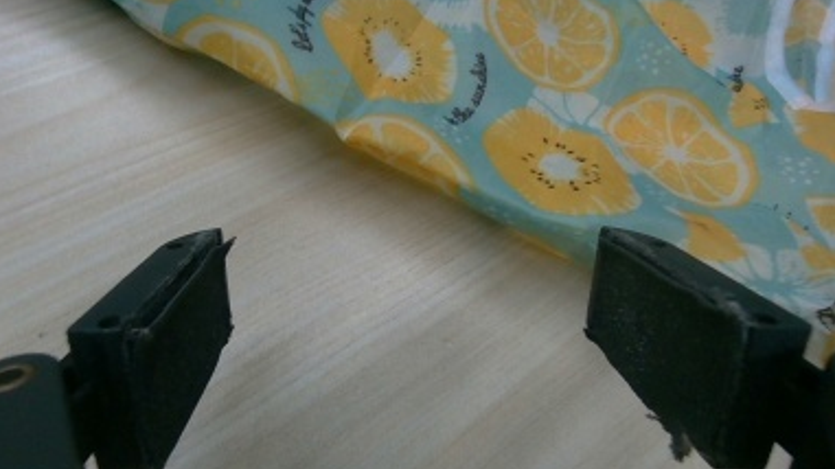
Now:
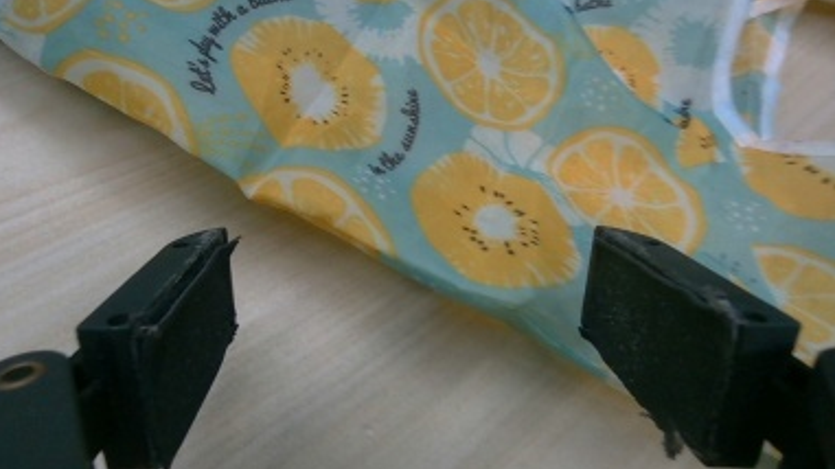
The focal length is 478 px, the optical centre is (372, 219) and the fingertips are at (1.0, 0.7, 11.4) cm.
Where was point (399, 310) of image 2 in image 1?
[471, 244]
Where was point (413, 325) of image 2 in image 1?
[484, 258]
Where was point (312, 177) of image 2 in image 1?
[397, 123]
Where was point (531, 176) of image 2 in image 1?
[589, 131]
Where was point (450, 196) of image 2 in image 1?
[517, 144]
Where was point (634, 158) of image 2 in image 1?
[687, 119]
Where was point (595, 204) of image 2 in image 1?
[649, 158]
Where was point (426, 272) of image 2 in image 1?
[501, 202]
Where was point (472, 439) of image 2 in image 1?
[539, 354]
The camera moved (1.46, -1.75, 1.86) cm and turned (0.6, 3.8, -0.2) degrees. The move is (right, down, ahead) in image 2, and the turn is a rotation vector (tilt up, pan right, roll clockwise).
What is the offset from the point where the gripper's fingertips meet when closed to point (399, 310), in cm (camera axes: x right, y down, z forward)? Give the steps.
Same point in image 1: (471, 244)
Lens distortion: small
Corrected for the turn = (471, 244) rotated by (-0.6, -3.8, 0.2) degrees = (438, 249)
Disparity in y = 249 - 310 = -61 px
Pixels from centre = 249 - 219 = 30 px
Depth = (focal length × move down - pixels from centre × move ahead) / disparity = (478 × (-1.75) - 30 × 1.86) / (-61) = (-836.5 - 55.8) / (-61) = -892.3 / (-61) = 14.6 cm
Right of the camera = (x - centre x) × depth / focal length = (399 - 372) × 14.6 / 478 = 0.8 cm
Down from the camera = (y - centre y) × depth / focal length = (310 - 219) × 14.6 / 478 = 2.8 cm
From the fingertips = (right, down, depth) - fingertips = (0.8, 2.8, 14.6) - (1.0, 0.7, 11.4) = (-0.2, 2.1, 3.2) cm
Between the fingers? no
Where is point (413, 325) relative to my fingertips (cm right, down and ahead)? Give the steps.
Same point in image 1: (484, 258)
Lens distortion: small
Corrected for the turn = (484, 258) rotated by (-0.6, -3.8, 0.2) degrees = (451, 263)
Disparity in y = 263 - 325 = -62 px
Pixels from centre = 263 - 219 = 44 px
Depth = (focal length × move down - pixels from centre × move ahead) / disparity = (478 × (-1.75) - 44 × 1.86) / (-62) = (-836.5 - 81.84) / (-62) = -918.34 / (-62) = 14.8 cm
Right of the camera = (x - centre x) × depth / focal length = (413 - 372) × 14.8 / 478 = 1.3 cm
Down from the camera = (y - centre y) × depth / focal length = (325 - 219) × 14.8 / 478 = 3.3 cm
From the fingertips = (right, down, depth) - fingertips = (1.3, 3.3, 14.8) - (1.0, 0.7, 11.4) = (0.3, 2.6, 3.4) cm
Between the fingers? no
